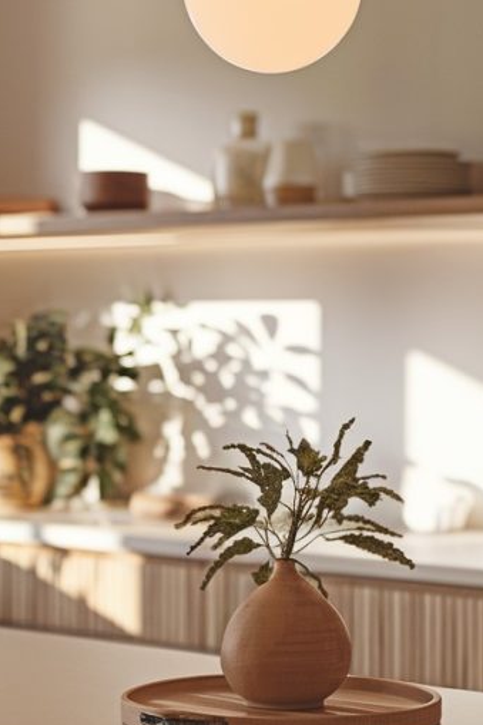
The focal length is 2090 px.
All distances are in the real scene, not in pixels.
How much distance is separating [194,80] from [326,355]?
2.73 feet

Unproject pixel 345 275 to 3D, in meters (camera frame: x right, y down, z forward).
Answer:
(0.25, -0.21, 5.09)

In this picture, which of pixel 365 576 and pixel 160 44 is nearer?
pixel 365 576

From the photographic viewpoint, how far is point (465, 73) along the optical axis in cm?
481

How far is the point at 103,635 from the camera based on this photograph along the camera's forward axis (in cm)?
490

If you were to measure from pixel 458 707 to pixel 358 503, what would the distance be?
7.91ft

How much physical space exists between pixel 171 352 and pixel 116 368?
203 millimetres

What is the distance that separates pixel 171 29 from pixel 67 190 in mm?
576

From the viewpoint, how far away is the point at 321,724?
2392 millimetres

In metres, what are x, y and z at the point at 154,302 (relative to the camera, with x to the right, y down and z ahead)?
(-0.23, -0.16, 5.53)

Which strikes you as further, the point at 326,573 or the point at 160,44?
the point at 160,44

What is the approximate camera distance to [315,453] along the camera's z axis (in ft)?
8.33

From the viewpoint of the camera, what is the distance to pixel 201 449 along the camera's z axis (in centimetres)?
543

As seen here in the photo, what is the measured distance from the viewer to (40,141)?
5.84m

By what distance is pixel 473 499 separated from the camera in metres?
4.83

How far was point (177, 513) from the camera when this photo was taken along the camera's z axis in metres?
5.11

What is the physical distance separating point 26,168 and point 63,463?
99 centimetres

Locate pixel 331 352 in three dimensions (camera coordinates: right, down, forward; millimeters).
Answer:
(220, -25, 5117)

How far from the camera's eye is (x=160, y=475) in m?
5.52

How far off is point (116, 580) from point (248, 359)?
76cm

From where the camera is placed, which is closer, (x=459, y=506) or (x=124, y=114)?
(x=459, y=506)
